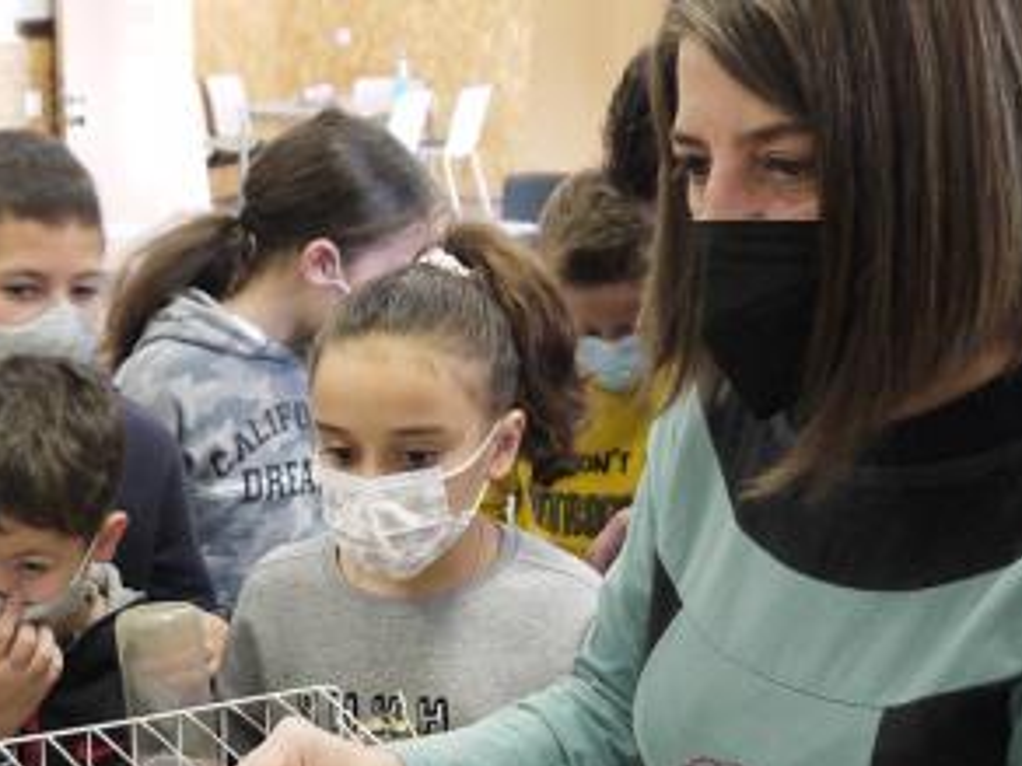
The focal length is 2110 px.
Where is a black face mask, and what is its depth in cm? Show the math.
Location: (761, 306)
Edges: (757, 222), (764, 417)
Apparent span = sqrt((764 - 757)**2 + (417 - 222)**2) = 195 px
True span ~ 11.0 cm
Distance from the camera = focal length * true span / apparent span = 2110 * 11.0 / 195 = 119.0 cm
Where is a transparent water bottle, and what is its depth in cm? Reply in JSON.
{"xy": [173, 722], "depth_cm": 159.0}
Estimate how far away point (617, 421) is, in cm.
225.5
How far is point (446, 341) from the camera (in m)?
1.794
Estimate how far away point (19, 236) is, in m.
2.216
